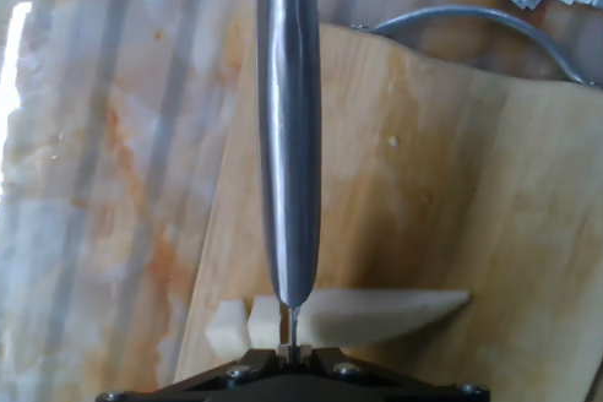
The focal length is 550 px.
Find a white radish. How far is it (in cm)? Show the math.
Location: (351, 318)
Edges: (383, 289), (383, 340)
Apparent span = 340 - 289 = 51 px
Actual span ~ 2.8 cm
Depth = focal length * actual span / apparent span = 550 * 2.8 / 51 = 30.2 cm
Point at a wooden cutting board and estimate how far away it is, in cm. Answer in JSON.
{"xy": [500, 177], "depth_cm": 29.9}
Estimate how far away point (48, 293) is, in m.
0.350
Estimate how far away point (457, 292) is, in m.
0.314
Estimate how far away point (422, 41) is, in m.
0.299
